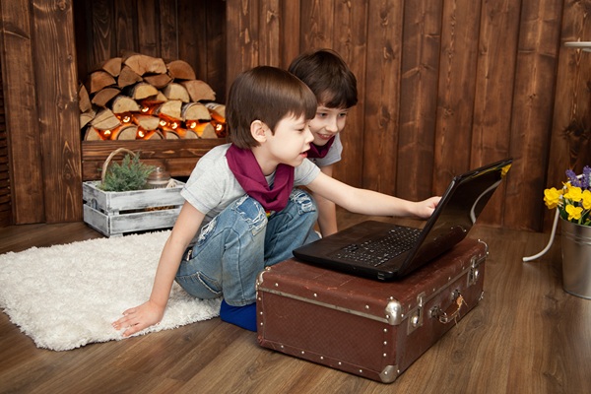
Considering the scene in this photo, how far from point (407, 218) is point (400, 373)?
1.50m

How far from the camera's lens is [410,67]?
274 cm

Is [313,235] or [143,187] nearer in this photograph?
[313,235]

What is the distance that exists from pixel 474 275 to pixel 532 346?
0.24 m

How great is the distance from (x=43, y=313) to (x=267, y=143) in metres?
0.74

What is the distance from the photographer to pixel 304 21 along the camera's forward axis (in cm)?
290

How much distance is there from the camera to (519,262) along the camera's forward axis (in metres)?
2.22

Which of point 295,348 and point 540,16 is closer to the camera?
point 295,348

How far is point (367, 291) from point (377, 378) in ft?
0.63

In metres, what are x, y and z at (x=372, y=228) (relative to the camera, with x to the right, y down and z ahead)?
(0.22, 0.09, 1.79)

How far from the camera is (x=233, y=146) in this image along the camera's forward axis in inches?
63.6

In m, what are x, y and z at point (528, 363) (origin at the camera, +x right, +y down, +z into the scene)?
(0.54, 0.39, 1.46)

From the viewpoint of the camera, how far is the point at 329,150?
2.14 m

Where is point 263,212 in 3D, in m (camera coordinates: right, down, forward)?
(-0.08, 0.04, 1.57)

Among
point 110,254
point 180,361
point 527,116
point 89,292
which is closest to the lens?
point 180,361

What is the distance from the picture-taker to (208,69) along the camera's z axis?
127 inches

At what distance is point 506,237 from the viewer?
98.9 inches

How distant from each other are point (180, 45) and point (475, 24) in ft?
4.80

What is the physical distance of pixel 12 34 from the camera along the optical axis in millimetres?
2424

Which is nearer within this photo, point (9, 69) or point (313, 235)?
point (313, 235)

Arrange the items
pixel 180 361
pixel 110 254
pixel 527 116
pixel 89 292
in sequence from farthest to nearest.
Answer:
1. pixel 527 116
2. pixel 110 254
3. pixel 89 292
4. pixel 180 361

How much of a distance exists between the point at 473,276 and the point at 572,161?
1.07 meters

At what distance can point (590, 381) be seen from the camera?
4.53 feet
